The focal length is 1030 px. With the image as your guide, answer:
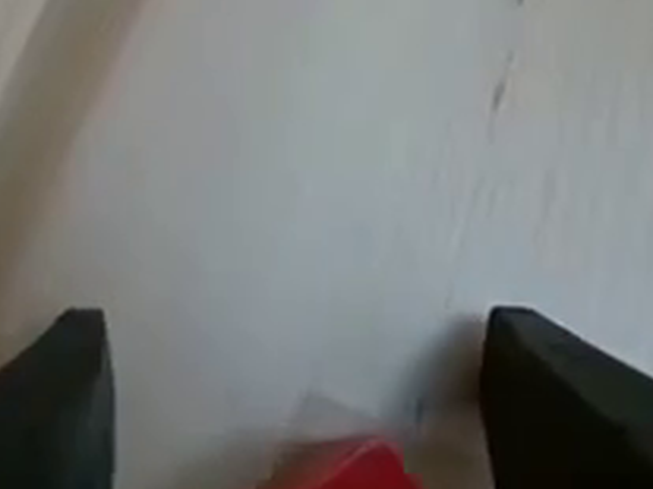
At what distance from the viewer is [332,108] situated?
0.111 meters

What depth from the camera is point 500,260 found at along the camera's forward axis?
11.1cm

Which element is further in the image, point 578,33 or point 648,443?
point 578,33

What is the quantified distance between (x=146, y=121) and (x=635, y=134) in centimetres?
5.3

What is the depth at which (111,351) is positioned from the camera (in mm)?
102

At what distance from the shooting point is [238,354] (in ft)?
0.341

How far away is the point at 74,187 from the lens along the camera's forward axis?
10.4cm

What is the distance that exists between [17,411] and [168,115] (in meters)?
0.040

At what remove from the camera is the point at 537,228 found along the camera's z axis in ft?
0.367

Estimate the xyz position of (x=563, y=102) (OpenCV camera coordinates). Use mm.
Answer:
(25, -16, 115)

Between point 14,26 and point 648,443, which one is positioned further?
point 14,26

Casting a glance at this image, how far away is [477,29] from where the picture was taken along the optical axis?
115 mm

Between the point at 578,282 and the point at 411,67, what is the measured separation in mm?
29

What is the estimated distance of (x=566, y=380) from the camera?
0.297 ft

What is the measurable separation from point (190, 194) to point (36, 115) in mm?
18

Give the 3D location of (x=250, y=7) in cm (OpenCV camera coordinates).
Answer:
(-0.8, -2.6, 11.1)

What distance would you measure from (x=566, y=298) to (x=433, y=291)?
1.4cm

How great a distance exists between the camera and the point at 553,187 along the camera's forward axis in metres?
0.113

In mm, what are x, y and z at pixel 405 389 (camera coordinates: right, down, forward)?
(8, 14, 106)
